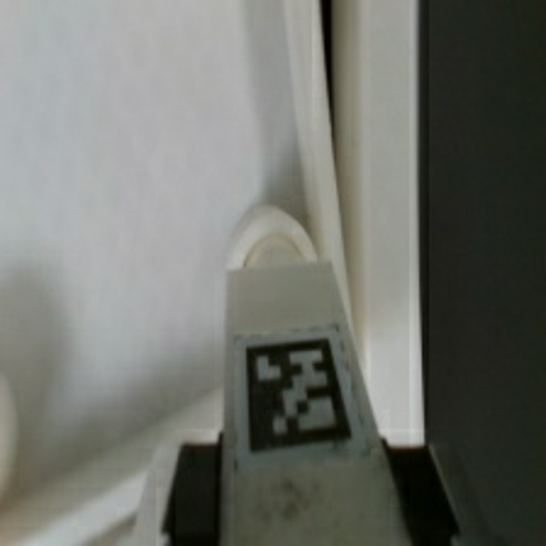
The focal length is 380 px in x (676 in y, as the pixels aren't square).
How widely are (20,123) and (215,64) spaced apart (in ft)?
0.233

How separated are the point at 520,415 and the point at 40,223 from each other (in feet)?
0.695

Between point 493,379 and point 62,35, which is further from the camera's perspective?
point 493,379

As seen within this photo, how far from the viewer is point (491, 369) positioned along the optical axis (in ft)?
0.585

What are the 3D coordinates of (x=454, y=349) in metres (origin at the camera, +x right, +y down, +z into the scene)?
(0.080, 0.021, 0.175)

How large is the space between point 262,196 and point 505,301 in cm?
11.5

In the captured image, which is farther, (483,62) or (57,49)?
(483,62)

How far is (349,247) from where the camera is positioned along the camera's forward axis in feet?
0.448

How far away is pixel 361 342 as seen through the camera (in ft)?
0.453

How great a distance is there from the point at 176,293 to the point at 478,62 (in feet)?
0.453

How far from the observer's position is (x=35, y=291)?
0.473 feet

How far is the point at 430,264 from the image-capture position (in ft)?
0.556

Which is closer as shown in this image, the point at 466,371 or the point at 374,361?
the point at 374,361

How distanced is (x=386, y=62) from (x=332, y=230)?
39 mm

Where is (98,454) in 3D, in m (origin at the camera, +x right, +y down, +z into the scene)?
(-0.070, 0.041, 0.152)

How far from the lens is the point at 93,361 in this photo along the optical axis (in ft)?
0.488

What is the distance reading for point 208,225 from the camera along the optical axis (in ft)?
0.497

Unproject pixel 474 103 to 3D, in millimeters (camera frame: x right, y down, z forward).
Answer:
(85, -40, 166)

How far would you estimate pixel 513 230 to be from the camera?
174 mm

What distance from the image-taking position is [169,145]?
0.147 m

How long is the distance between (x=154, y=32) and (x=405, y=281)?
10.5 centimetres
